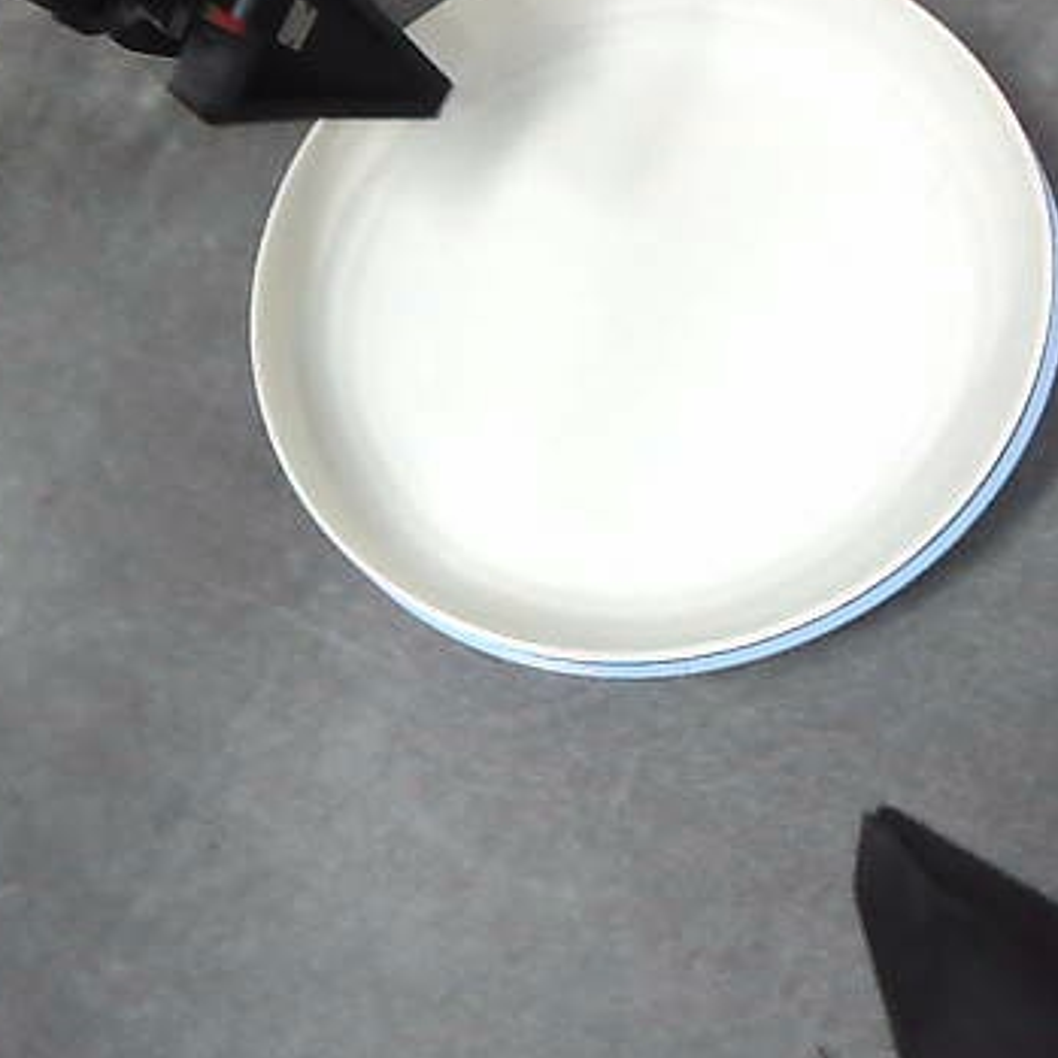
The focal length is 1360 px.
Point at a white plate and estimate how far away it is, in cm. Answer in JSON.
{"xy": [662, 292], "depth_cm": 37.7}
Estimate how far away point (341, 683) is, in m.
0.374
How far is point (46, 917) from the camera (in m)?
0.378
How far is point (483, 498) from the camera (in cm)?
37.1
